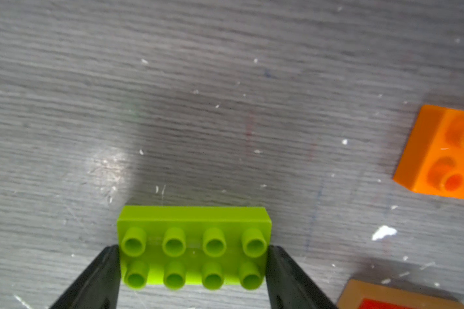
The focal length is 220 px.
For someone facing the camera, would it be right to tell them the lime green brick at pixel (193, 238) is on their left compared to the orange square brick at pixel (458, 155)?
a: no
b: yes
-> a
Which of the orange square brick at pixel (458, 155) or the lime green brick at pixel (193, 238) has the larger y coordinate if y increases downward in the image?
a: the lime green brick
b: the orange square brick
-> a
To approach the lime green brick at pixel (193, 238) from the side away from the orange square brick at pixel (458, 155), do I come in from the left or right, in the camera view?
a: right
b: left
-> b
